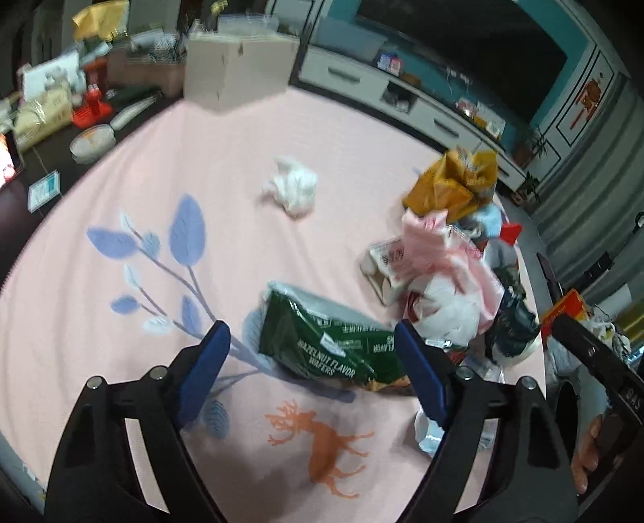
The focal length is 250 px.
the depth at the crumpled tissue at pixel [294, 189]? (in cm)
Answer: Measured from the camera, the crumpled tissue at pixel [294, 189] is 20.7 cm away.
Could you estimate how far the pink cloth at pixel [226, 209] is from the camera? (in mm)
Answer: Looking through the camera, the pink cloth at pixel [226, 209] is about 208 mm away.
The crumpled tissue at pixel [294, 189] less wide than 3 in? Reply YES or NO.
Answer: YES
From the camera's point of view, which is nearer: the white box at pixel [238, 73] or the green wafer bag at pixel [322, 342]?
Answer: In the comparison between the white box at pixel [238, 73] and the green wafer bag at pixel [322, 342], the closer to the camera is the green wafer bag.
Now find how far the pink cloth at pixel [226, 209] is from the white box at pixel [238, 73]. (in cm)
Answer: Between the white box at pixel [238, 73] and the pink cloth at pixel [226, 209], the distance is 22.8 cm.
